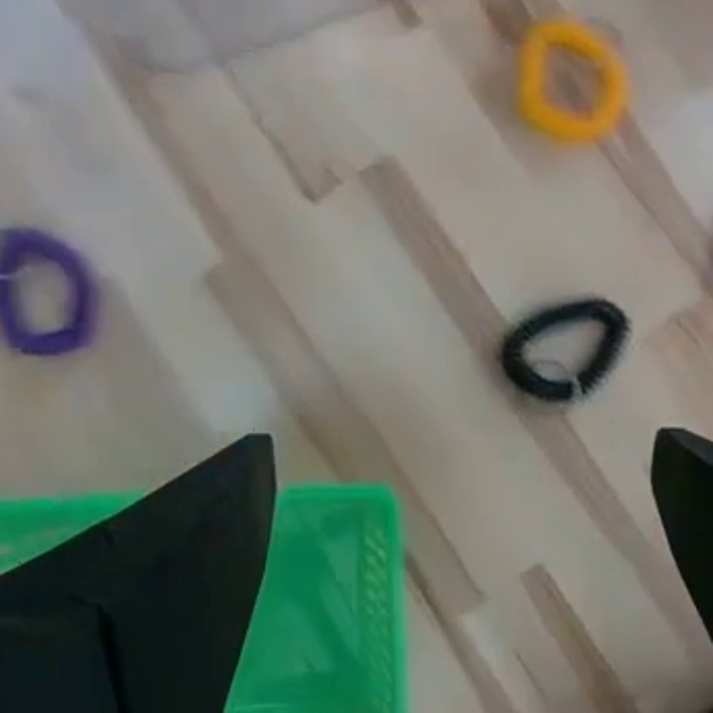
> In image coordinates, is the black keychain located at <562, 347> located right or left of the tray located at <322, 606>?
right
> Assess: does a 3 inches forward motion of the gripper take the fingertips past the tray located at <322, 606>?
no
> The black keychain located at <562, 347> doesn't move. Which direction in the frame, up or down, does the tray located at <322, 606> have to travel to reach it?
up
